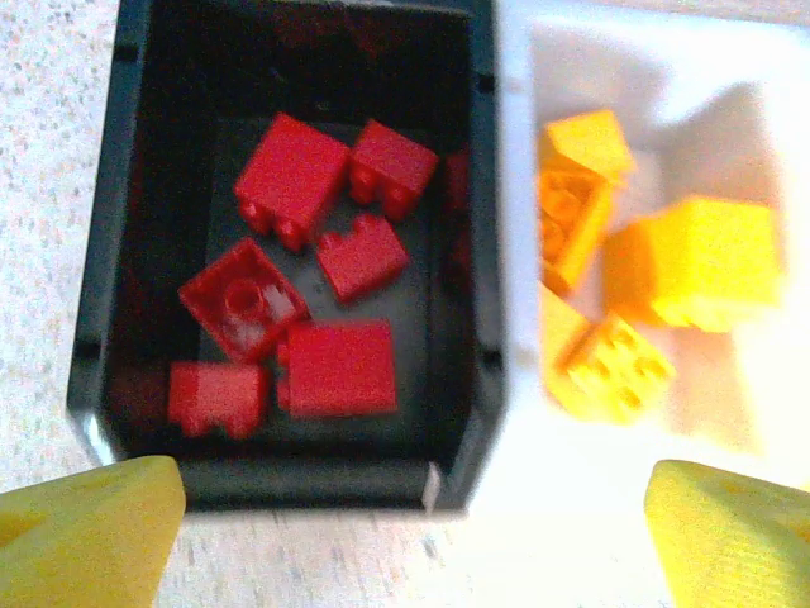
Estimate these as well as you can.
- The black bin located at [108, 253]: lateral and vertical shift needed to align the TCP? No need to be exact.
- 86 millimetres to the left, then 23 millimetres up.
- Does the ray from the fingers go within 20 millimetres of the legos located at [336, 367]? Yes or no?
- No.
- how far forward must the claw go to be level with the black bin located at [108, 253]
No need to be exact.
- 60 millimetres.
- how far in front of the tool tip is the legos located at [336, 367], along the approach
No need to be exact.
- 82 millimetres.
